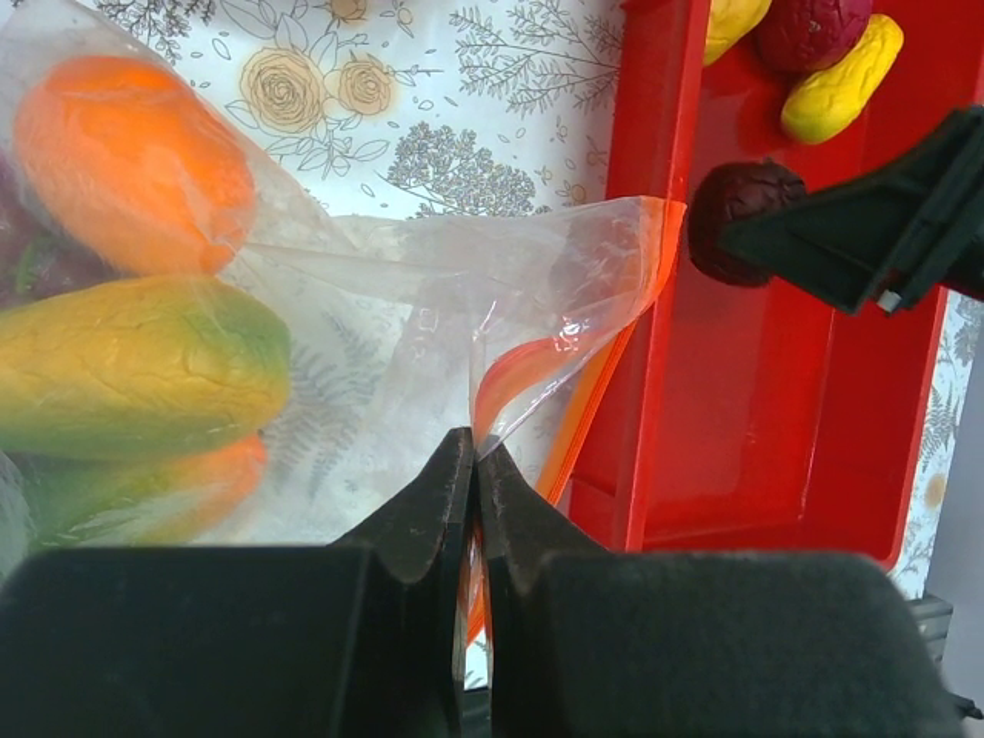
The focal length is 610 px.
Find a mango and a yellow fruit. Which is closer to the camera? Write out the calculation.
Mango: pixel (151, 368), depth: about 19.3 cm
Yellow fruit: pixel (827, 100), depth: about 40.4 cm
Compare the depths: 19.3 < 40.4
Closer to the camera: mango
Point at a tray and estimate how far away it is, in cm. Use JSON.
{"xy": [777, 408], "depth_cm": 48.7}
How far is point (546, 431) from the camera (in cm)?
38.7
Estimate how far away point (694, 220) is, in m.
0.354
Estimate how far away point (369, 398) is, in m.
0.329
